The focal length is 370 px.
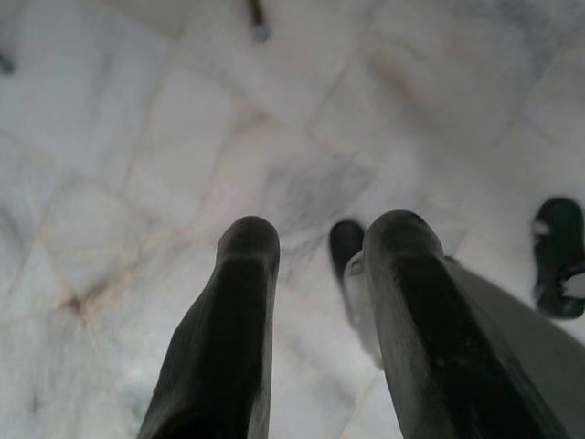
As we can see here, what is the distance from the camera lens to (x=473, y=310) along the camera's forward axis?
0.065m

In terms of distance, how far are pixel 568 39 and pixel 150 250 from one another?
28.88 inches

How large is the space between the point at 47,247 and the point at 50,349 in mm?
191

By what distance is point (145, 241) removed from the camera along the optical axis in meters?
0.647

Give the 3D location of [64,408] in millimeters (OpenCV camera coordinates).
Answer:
(-430, 354, 689)

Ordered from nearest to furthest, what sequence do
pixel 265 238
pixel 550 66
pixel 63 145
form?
pixel 265 238, pixel 550 66, pixel 63 145

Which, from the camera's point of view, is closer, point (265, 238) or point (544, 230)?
point (265, 238)

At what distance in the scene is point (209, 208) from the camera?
0.630 metres

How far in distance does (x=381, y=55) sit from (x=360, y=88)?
2.36 inches

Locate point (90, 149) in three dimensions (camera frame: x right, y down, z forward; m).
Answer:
(-0.360, -0.119, 0.651)

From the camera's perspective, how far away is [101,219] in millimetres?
655

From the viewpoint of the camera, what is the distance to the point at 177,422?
0.063 metres

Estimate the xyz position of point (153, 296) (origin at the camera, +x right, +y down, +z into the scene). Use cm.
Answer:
(-24.9, 13.8, 65.1)

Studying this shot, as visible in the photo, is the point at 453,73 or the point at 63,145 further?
the point at 63,145

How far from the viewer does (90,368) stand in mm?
677

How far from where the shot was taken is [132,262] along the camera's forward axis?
0.653 metres

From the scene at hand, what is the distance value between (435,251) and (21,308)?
829 mm

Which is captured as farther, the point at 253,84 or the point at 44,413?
the point at 44,413

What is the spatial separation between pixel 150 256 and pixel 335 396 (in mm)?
396

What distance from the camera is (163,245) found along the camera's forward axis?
644 mm

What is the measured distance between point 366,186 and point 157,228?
14.16 inches

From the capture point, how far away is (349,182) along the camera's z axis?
59.8 cm

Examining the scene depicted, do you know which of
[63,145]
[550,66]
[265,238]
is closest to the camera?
[265,238]
